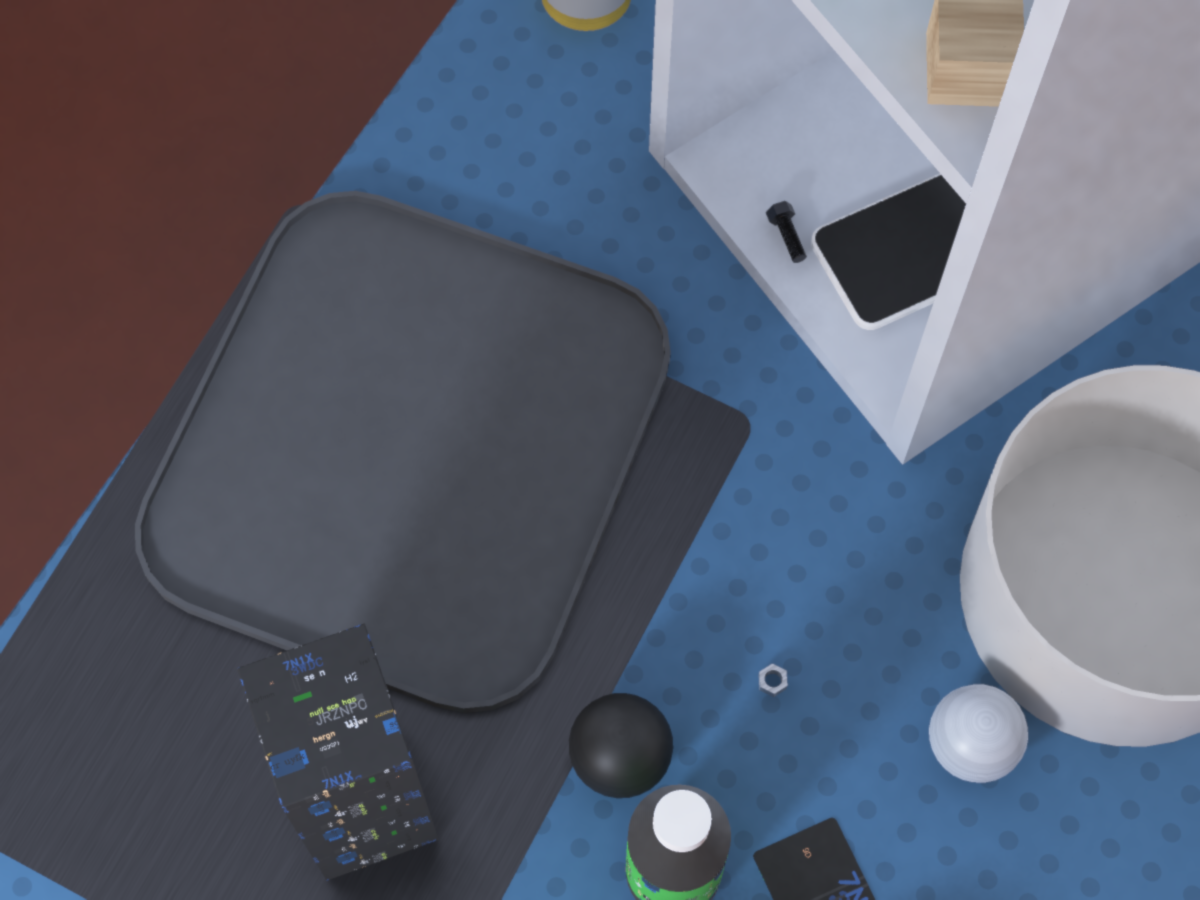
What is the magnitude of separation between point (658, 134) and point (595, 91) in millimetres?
75

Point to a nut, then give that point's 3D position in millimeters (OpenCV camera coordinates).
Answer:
(776, 671), at (106, 133, 1321)

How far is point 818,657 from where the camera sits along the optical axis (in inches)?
52.41

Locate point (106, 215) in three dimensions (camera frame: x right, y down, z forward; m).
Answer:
(-0.492, -0.234, 2.202)

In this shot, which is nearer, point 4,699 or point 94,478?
point 4,699

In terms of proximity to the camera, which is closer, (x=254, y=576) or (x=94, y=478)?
(x=254, y=576)

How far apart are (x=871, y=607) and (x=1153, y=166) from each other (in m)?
0.326

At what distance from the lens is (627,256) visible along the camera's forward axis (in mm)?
1429

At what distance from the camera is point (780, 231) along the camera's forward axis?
4.622ft

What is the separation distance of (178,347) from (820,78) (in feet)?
2.947

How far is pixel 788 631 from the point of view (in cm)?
133.7

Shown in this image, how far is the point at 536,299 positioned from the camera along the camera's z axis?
141.4 centimetres

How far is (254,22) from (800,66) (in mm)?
982

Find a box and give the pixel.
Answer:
[338, 752]

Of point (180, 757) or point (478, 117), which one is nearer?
point (180, 757)

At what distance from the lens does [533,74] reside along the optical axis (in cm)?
147.9

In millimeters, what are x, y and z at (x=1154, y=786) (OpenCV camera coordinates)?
(327, 199, 1303)

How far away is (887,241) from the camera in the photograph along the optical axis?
140.6cm

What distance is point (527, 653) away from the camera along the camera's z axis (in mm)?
1328
